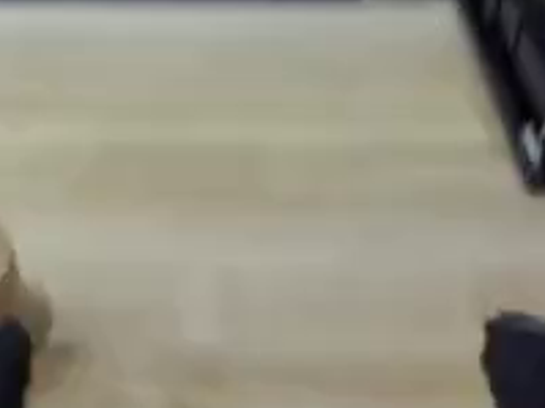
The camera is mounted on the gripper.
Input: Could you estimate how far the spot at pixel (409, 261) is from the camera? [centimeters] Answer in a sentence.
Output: The camera is separated from the spot at pixel (409, 261) by 51.2 cm.
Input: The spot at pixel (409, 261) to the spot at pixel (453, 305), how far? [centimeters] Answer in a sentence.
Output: The spot at pixel (409, 261) and the spot at pixel (453, 305) sit about 3.3 cm from each other.
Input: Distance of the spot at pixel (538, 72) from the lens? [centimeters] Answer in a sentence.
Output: Relative to the camera, the spot at pixel (538, 72) sits at a depth of 54.3 cm.
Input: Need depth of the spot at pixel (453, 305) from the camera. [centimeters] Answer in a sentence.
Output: Along the camera's viewing axis, the spot at pixel (453, 305) is 49.4 cm out.
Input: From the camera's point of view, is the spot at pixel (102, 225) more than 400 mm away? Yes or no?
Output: Yes
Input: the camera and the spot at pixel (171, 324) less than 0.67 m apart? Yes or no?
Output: Yes
